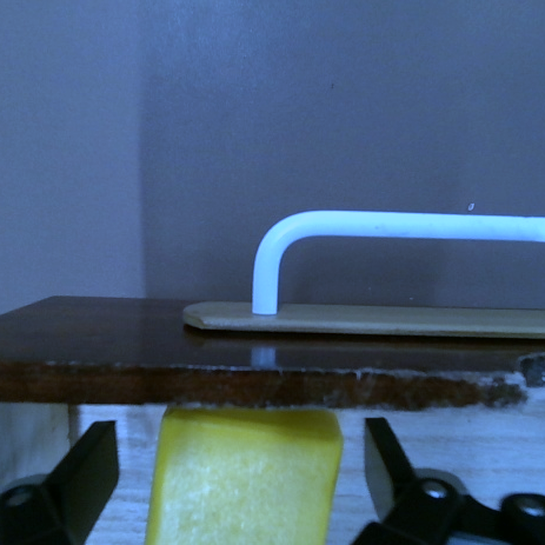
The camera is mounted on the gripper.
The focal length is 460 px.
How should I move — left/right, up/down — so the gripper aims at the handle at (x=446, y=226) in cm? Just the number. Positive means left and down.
(-5.9, -7.4)

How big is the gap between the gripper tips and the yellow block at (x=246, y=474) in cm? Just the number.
4.9

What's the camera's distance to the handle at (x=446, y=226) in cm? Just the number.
12.4

